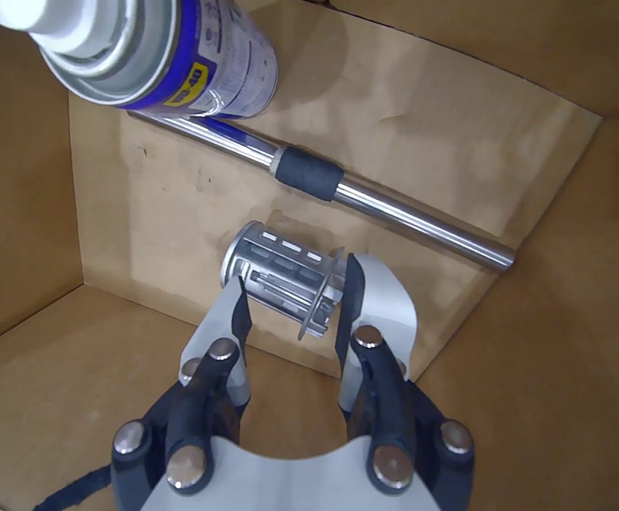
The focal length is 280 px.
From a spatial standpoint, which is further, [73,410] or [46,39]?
[73,410]

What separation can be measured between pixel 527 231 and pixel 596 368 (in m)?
0.082

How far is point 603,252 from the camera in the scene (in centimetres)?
10.9

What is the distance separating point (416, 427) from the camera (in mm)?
72

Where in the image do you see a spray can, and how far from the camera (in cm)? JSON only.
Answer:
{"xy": [219, 47], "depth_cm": 8.1}

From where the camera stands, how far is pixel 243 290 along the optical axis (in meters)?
0.114

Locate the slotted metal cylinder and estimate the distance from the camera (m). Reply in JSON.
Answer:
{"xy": [271, 266], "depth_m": 0.146}

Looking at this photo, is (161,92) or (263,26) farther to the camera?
(263,26)

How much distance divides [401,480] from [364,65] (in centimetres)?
16.3

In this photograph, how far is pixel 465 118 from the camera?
13.9 centimetres

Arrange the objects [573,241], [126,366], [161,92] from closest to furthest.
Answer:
[161,92]
[573,241]
[126,366]

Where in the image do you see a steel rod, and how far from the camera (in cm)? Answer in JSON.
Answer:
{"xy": [405, 216], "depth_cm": 15.2}

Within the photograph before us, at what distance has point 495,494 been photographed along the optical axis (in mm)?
117

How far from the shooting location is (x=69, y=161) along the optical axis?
18.1cm

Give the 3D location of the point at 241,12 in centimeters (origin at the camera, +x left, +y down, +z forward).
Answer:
(2.5, -9.0, 9.9)

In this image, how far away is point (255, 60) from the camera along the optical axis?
0.361ft

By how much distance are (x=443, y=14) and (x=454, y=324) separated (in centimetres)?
17.0

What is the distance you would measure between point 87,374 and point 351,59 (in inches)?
9.40

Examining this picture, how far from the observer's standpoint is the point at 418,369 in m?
0.205

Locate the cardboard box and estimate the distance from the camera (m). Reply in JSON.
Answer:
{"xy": [12, 202], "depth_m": 0.150}

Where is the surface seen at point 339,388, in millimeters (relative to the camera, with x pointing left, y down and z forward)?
(-23, 107, 218)
